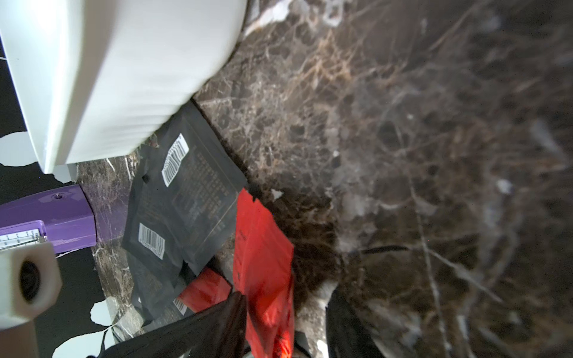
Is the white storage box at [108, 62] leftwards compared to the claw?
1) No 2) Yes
2

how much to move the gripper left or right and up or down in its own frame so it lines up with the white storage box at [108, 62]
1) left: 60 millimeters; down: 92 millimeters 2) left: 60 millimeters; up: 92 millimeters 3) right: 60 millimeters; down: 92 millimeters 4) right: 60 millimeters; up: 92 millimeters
2

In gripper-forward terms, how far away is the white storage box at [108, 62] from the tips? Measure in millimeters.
15 millimeters.

